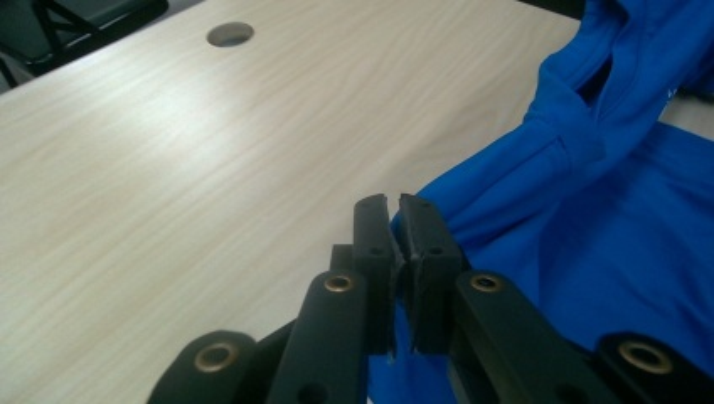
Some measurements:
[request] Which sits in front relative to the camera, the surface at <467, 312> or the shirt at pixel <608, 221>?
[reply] the surface at <467, 312>
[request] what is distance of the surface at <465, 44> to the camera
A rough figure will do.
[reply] about 37 cm
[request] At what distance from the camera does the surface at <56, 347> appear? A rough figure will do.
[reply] about 20 cm
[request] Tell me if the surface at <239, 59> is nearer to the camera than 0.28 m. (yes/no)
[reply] no
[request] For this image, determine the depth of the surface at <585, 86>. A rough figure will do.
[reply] about 19 cm
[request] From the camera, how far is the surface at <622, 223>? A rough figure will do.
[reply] about 24 cm
